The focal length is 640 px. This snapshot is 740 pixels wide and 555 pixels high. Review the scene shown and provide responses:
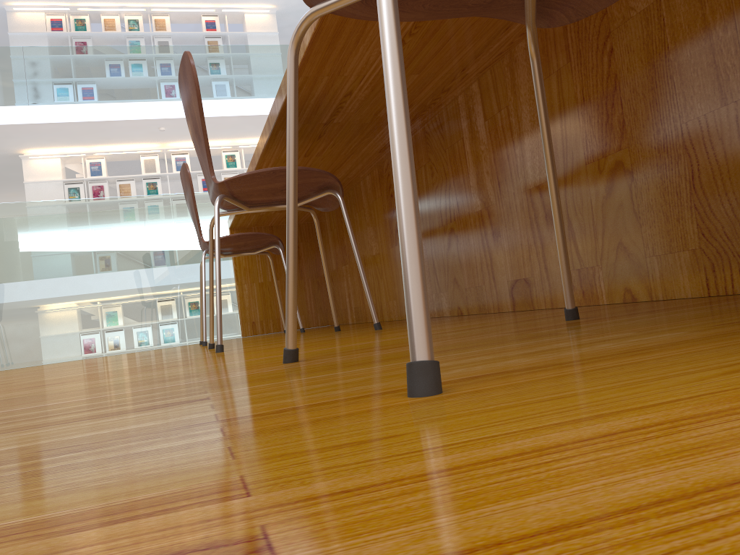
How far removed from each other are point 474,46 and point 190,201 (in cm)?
143

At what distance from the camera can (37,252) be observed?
300 cm

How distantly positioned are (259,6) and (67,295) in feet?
25.3

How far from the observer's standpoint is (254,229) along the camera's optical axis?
10.8 feet

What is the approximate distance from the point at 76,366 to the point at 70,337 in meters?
1.28

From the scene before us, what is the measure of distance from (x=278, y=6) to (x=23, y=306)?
7.88 m

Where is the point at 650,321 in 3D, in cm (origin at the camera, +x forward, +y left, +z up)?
(61, -27, -4)

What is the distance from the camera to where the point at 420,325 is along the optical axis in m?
0.32

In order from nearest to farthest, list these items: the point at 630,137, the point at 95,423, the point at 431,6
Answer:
the point at 95,423 < the point at 431,6 < the point at 630,137

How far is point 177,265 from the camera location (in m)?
3.22

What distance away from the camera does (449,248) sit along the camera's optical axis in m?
1.79

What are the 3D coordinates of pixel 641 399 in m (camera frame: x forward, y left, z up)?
(0.23, -0.10, -0.04)

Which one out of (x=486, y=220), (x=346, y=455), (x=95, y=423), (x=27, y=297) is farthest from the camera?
(x=27, y=297)

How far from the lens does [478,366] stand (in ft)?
1.35

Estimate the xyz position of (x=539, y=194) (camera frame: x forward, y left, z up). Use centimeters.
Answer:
(133, -35, 17)

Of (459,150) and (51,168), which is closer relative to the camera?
(459,150)

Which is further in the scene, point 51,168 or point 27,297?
point 51,168

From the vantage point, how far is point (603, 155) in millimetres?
1123

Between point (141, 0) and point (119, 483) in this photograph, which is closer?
point (119, 483)

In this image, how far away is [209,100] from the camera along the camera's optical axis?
8118mm

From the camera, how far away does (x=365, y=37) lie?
1.21m

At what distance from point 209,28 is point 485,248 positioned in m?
8.99

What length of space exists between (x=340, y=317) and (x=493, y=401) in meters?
2.86
